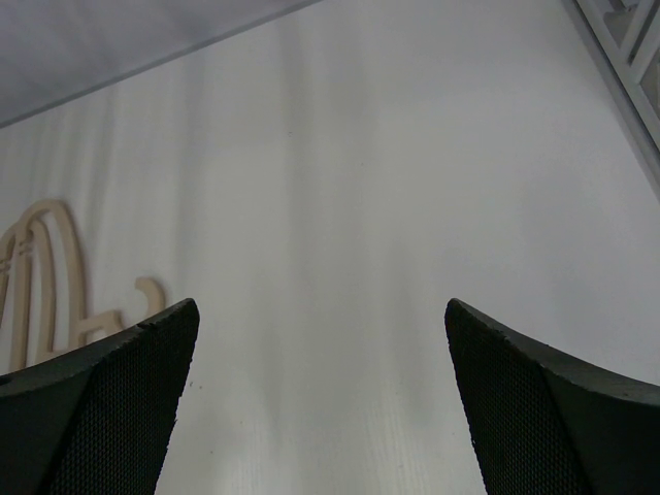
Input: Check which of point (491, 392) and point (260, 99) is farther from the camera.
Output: Point (260, 99)
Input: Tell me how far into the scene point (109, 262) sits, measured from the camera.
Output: 511 millimeters
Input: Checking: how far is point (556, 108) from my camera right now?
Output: 395 millimeters
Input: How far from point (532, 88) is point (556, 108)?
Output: 34 millimeters
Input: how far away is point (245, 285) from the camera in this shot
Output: 438 millimeters
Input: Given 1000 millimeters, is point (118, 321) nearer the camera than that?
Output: Yes
